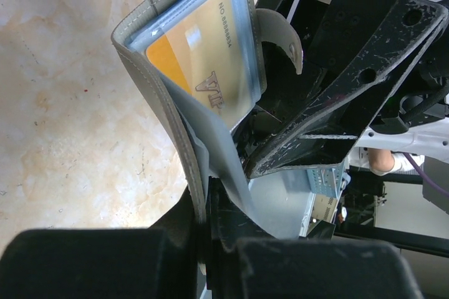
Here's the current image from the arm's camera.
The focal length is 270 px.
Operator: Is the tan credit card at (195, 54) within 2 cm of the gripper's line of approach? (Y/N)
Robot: N
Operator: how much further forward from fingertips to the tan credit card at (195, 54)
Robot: 0.053 m
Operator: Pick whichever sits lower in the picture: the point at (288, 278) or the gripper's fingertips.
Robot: the point at (288, 278)
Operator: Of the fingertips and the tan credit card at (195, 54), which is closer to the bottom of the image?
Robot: the fingertips
